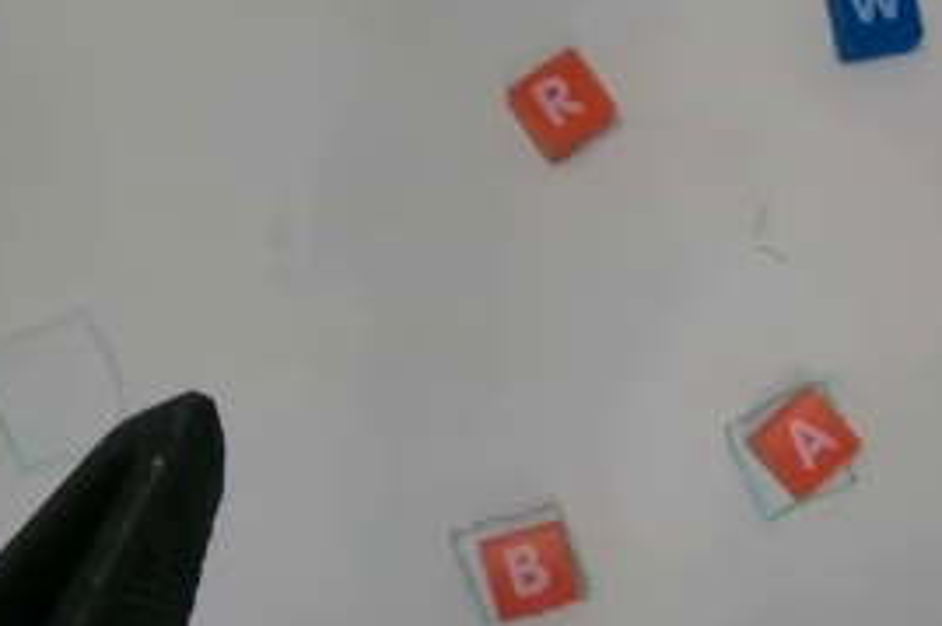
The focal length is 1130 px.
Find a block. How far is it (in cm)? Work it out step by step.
Location: (558, 99)
Opposite edges: (525, 130), (598, 81)
Size in the image = √((598 - 525)² + (130 - 81)²) = 88 px
Physical size ≈ 3.3 cm
Depth = focal length × physical size / size in the image = 1130 × 3.3 / 88 = 42.4 cm
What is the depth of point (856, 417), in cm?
43.3
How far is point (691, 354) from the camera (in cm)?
43.1
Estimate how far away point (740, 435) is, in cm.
42.9
